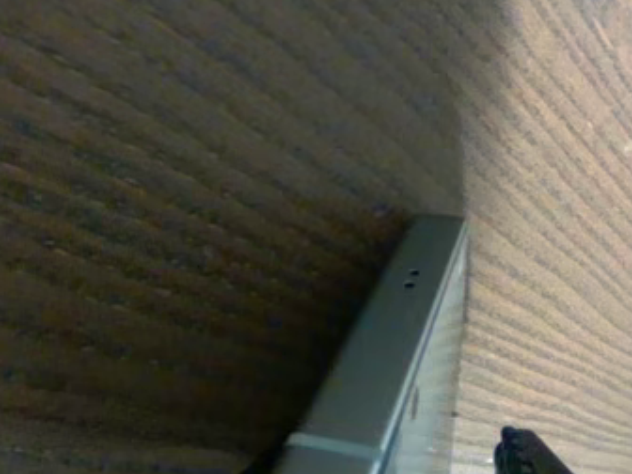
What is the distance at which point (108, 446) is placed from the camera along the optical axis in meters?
0.078

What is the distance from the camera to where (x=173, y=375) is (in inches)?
3.14

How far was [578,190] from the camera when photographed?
0.115 metres

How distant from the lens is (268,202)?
78 mm

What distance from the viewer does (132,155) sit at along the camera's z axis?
0.221 feet

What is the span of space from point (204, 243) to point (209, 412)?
0.025 meters

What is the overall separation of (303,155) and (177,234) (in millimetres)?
18

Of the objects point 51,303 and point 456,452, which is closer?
point 51,303

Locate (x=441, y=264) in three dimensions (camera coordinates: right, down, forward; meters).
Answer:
(0.018, 0.004, 0.086)

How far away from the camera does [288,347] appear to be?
88mm

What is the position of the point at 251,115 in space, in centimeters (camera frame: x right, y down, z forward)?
(-0.7, -1.4, 7.3)

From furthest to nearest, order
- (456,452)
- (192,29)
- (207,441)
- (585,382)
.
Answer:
(585,382), (456,452), (207,441), (192,29)

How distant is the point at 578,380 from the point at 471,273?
0.201 ft

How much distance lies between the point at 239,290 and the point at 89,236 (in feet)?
0.066

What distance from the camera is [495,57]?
0.296 ft

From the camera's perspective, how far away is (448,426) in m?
0.108

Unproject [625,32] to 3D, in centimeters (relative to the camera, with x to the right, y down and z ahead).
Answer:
(5.7, -3.8, 10.6)

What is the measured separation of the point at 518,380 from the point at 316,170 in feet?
0.247

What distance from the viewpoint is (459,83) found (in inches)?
3.48

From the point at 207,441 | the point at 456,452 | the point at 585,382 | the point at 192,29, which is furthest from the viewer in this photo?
the point at 585,382

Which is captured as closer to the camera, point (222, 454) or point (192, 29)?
point (192, 29)

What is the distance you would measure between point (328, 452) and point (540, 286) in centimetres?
7.3
